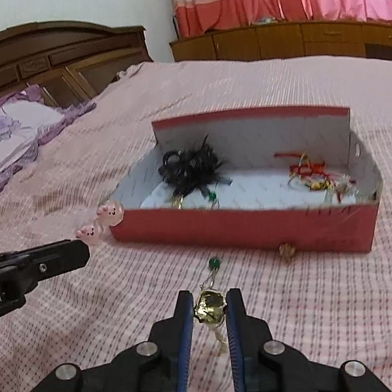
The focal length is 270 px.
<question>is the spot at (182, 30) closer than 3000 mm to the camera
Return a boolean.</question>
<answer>True</answer>
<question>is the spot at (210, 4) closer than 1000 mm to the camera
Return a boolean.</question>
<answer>False</answer>
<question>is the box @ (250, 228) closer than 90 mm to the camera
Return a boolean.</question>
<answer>False</answer>
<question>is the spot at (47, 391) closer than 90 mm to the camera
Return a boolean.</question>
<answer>True</answer>
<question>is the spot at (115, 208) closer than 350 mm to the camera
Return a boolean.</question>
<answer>True</answer>
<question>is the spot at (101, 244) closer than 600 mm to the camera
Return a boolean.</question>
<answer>True</answer>
